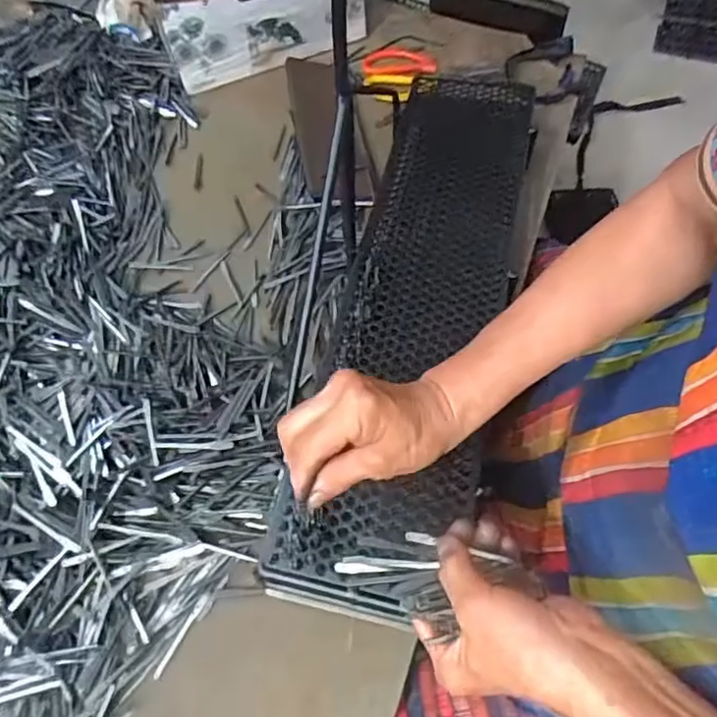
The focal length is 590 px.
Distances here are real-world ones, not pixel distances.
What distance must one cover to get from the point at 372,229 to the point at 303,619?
35.6 centimetres

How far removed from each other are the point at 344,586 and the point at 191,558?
14.2 cm

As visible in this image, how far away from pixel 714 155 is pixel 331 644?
1.363 feet

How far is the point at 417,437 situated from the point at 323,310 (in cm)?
25.7

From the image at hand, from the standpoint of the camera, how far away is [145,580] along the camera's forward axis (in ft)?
1.534

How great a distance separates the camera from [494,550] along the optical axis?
376 mm

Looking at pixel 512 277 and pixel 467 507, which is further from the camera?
pixel 512 277

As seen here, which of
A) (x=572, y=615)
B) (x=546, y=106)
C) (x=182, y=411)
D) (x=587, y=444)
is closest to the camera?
(x=572, y=615)

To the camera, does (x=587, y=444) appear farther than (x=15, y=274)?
No

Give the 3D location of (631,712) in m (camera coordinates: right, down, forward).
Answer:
(0.130, 0.169, 0.281)

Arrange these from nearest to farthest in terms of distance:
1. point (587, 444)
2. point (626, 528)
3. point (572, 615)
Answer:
point (572, 615) → point (626, 528) → point (587, 444)

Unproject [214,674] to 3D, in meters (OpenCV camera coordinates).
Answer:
(-0.107, 0.236, 0.439)

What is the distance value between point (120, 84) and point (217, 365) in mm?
506

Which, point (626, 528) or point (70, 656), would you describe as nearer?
point (626, 528)

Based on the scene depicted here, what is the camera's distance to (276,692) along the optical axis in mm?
436

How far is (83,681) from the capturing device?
428 mm

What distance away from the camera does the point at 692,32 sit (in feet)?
4.848

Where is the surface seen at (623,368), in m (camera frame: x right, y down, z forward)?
(0.192, 0.007, 0.427)

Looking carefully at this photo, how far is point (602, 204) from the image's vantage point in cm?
129.0

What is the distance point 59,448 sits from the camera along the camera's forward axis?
51.2 centimetres

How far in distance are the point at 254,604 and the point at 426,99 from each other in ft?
1.860

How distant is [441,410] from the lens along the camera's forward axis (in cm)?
38.3

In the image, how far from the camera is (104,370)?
56.0 cm
